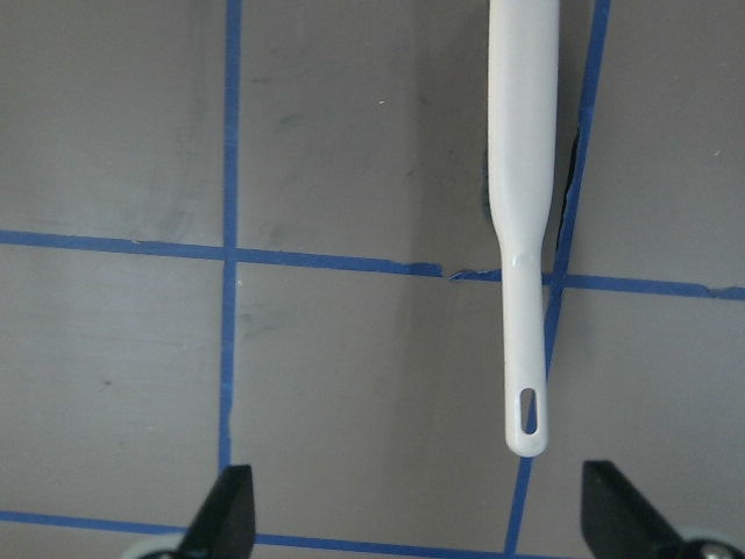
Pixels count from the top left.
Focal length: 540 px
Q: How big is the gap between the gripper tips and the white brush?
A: 25.2 cm
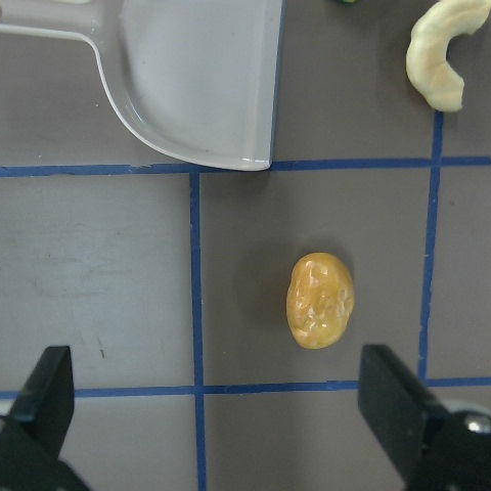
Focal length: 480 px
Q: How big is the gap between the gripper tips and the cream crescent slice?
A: 42.0 cm
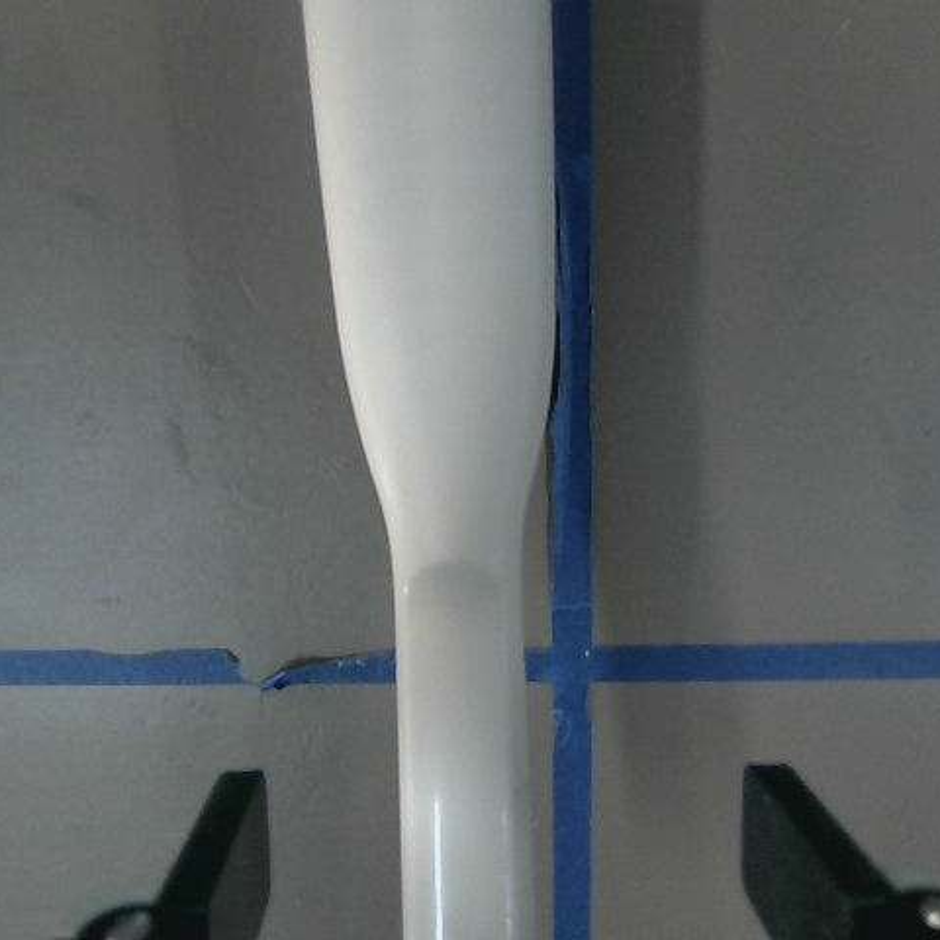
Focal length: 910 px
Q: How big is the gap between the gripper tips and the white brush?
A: 12.0 cm
